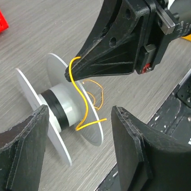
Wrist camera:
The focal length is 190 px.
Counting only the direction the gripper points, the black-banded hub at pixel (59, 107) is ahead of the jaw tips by 10 cm.
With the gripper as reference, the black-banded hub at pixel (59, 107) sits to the left.
